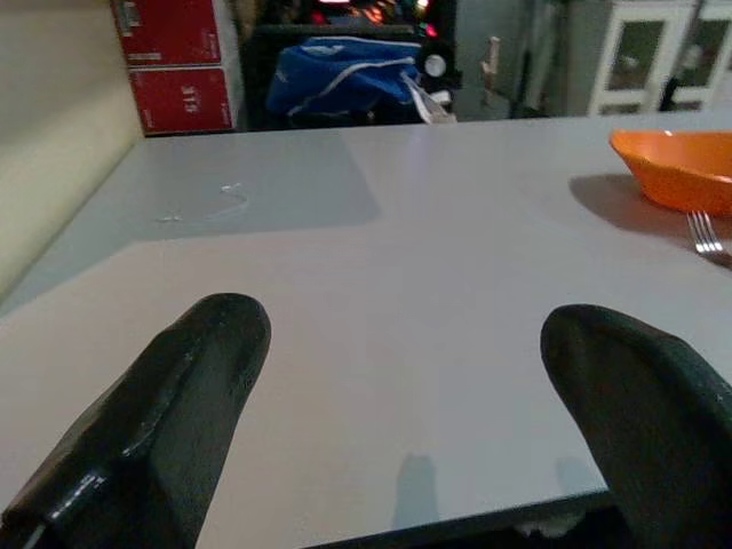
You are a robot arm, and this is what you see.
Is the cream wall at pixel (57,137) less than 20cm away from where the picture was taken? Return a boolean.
false

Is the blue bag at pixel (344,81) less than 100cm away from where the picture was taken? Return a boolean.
true

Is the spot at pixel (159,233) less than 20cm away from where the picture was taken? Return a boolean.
false

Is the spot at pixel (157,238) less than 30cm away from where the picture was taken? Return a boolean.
false

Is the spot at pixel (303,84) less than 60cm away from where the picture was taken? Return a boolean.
false

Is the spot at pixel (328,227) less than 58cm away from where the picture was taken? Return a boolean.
true

